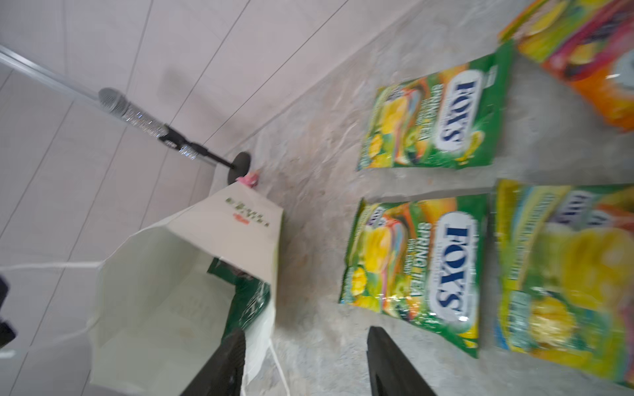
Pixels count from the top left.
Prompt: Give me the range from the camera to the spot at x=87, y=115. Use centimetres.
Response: 68 cm.

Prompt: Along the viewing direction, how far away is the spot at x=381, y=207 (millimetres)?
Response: 281 mm.

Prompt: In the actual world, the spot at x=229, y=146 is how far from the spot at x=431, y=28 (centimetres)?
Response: 70 cm.

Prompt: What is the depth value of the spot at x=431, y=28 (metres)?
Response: 0.34 m.

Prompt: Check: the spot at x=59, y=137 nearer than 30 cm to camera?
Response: No.

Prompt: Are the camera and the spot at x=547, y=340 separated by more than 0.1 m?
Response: Yes.

